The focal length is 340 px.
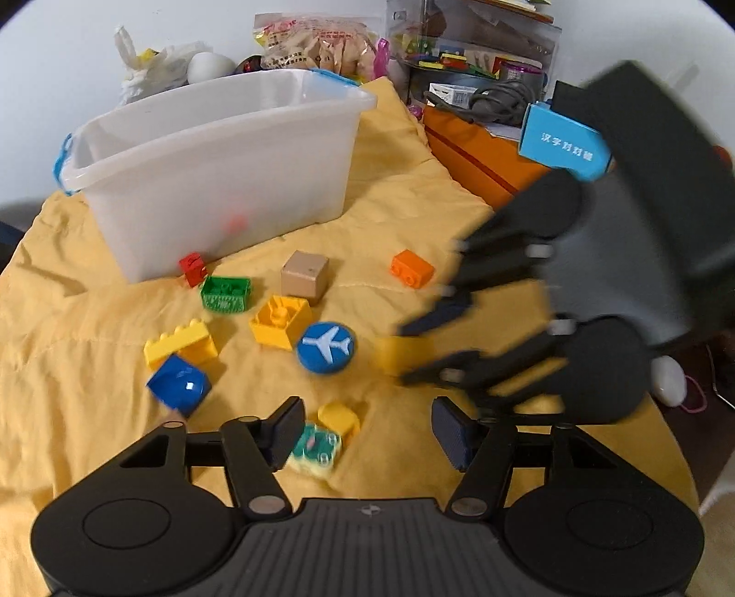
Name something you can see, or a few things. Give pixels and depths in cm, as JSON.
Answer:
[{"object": "green brick", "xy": [226, 294], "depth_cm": 24.8}, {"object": "bin", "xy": [221, 184], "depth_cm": 24.3}, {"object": "yellow brick", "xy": [400, 358], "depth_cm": 21.2}, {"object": "airplane disc", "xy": [325, 348], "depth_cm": 23.2}, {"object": "orange brick", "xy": [412, 267], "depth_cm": 28.1}, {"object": "red brick", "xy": [193, 269], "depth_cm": 26.5}]

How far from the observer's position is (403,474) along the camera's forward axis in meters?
0.183

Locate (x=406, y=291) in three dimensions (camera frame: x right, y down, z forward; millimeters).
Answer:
(34, -31, 281)

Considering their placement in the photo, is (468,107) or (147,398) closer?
(147,398)

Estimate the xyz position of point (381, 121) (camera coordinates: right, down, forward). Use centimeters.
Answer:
(2.4, -31.4, 44.9)

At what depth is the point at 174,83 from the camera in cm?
46.5

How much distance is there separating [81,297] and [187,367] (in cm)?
14.6

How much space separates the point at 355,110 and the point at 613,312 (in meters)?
0.253

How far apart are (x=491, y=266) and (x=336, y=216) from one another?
23.2 cm

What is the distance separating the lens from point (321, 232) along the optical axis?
32.9 cm

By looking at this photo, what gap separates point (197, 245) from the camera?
27.5 cm

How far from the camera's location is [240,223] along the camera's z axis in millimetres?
288

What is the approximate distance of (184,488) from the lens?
6.1 centimetres

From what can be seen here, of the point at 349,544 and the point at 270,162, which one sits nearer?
the point at 349,544

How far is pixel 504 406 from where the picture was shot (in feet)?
0.477

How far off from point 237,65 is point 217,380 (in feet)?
2.159

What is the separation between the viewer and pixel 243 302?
0.817 feet
